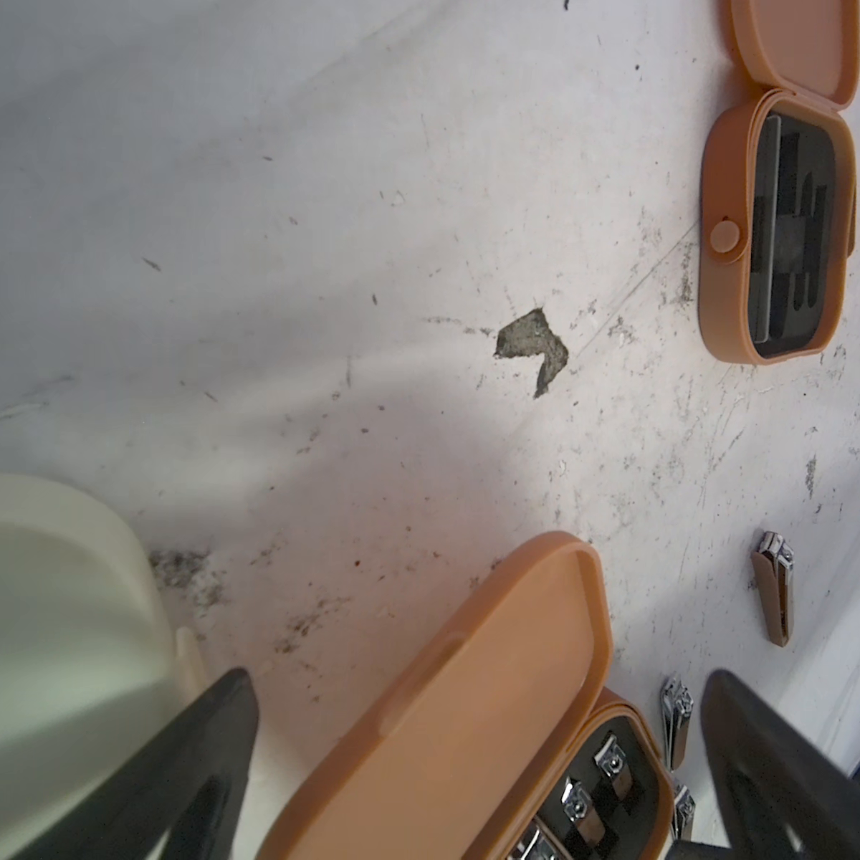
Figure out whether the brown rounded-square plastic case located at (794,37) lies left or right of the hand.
For the brown rounded-square plastic case located at (794,37), it's right.

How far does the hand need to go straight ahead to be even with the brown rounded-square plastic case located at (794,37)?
I'd say 205 millimeters.

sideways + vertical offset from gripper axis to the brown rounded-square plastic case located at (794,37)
The in-plane displacement from the gripper axis to the brown rounded-square plastic case located at (794,37) amounts to 139 millimeters to the right and 135 millimeters up.

